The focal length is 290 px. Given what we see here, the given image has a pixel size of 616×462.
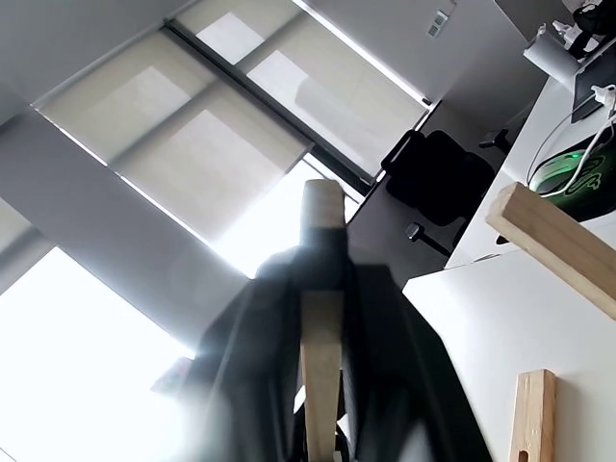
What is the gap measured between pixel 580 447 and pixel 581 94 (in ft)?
2.956

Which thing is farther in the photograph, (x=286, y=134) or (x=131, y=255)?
(x=286, y=134)

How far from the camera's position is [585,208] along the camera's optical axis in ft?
1.613

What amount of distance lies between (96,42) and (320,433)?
2449 mm

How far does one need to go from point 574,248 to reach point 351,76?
8.605ft

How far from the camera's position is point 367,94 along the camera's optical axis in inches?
95.12

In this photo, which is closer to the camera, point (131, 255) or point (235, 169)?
point (131, 255)

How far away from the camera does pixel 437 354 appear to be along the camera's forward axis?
0.200ft

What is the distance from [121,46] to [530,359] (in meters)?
2.629

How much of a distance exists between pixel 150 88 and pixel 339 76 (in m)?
1.416

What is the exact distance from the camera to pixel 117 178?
1.691 m

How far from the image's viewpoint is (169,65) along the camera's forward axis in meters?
2.077

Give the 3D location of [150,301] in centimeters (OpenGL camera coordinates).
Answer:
(-87.7, -31.2, -156.9)

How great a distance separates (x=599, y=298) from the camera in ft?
0.639

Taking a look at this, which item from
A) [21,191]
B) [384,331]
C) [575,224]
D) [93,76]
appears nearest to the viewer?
[384,331]

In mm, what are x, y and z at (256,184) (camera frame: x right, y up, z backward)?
(-401, 415, -2033)

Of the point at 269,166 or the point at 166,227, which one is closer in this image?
the point at 166,227

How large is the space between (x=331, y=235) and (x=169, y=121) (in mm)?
2294

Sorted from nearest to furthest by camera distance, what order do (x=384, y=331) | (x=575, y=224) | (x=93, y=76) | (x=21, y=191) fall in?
(x=384, y=331)
(x=575, y=224)
(x=21, y=191)
(x=93, y=76)

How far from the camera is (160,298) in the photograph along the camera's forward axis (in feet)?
5.189

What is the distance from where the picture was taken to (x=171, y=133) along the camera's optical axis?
6.450 ft

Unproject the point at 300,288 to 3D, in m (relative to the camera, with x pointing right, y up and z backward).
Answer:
(-0.004, -0.013, -0.082)

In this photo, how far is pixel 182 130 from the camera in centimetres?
199.1
